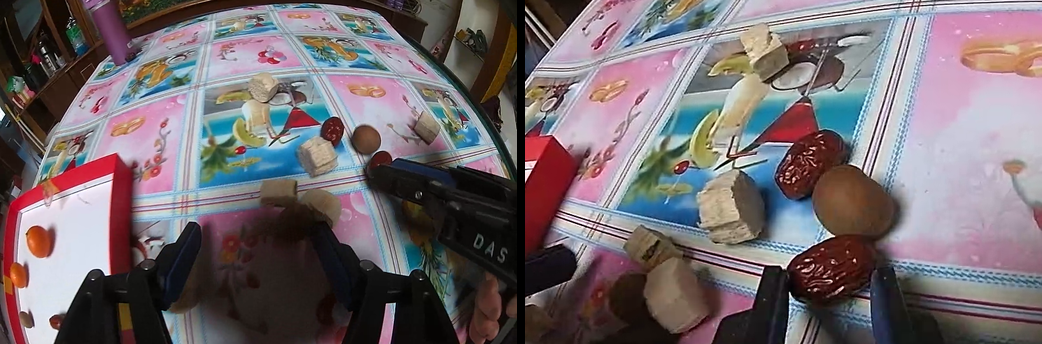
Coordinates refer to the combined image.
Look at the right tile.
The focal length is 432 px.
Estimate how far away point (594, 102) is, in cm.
30.1
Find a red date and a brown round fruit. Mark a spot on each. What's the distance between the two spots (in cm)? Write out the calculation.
Red date: pixel (834, 270), depth: about 11.9 cm
Brown round fruit: pixel (853, 210), depth: about 13.3 cm
Gap in the image plane: about 1.6 cm
Depth gap = 13.3 - 11.9 = 1.4 cm
Total distance = sqrt(gap in the image plane^2 + depth gap^2) = sqrt(1.6^2 + 1.4^2) = 2.1 cm
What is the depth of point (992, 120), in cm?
15.2
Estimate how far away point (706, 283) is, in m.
0.157
